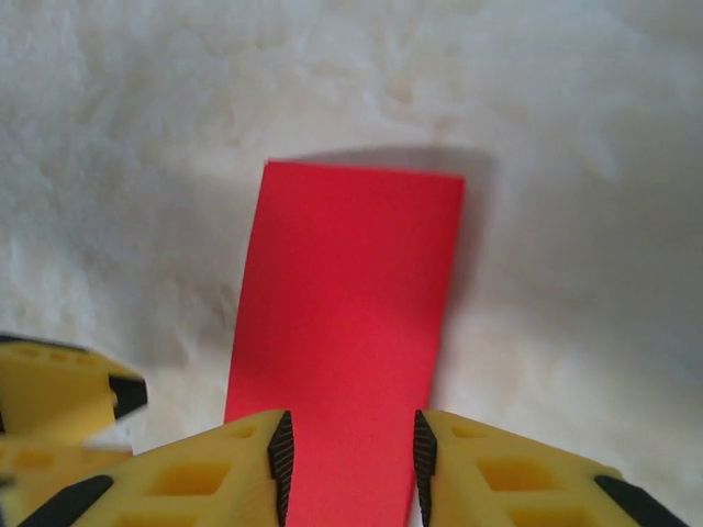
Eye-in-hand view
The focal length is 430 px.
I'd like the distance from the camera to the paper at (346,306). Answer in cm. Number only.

15.4

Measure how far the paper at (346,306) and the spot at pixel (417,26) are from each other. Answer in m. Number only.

0.100

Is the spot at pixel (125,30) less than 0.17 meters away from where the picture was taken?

No

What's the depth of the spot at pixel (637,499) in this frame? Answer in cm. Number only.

5.8

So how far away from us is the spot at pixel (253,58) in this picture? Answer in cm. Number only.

19.3

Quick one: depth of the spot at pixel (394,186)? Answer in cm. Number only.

14.4

